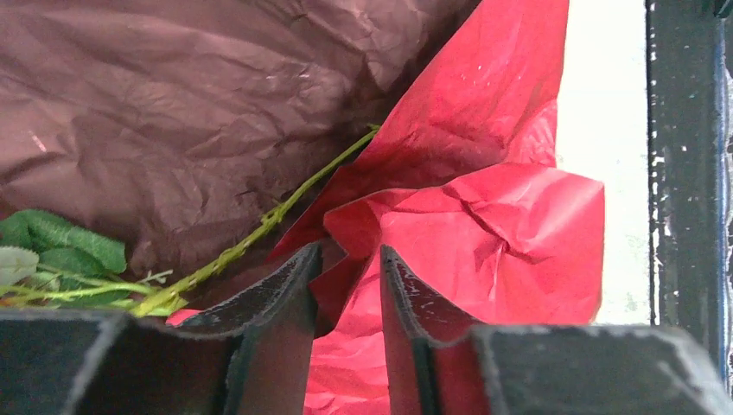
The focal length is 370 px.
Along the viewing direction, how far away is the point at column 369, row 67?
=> Depth: 25.3 centimeters.
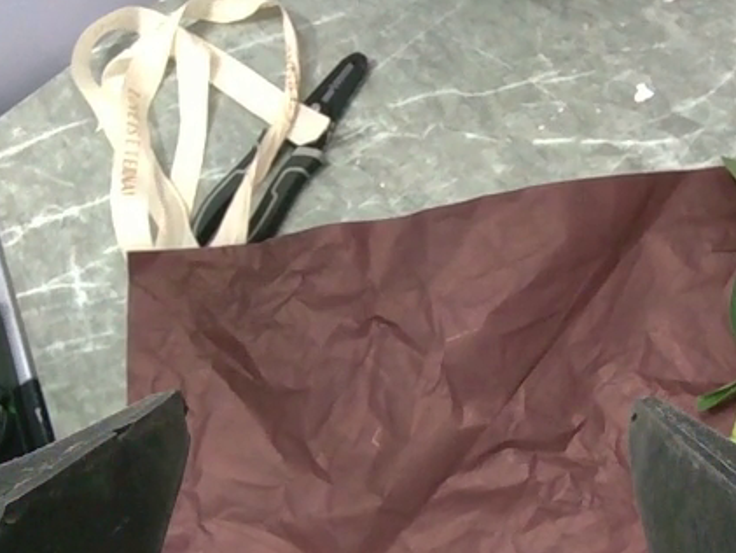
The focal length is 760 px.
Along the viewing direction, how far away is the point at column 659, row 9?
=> Depth: 45.7 centimeters.
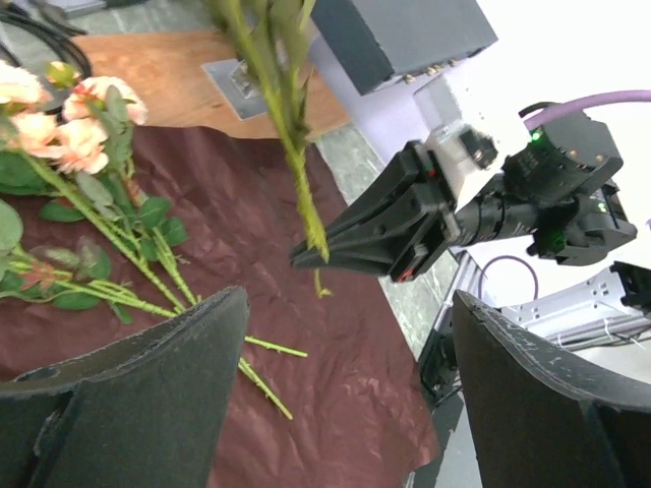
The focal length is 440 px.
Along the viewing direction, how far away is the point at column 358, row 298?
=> Depth: 70.2 centimeters.
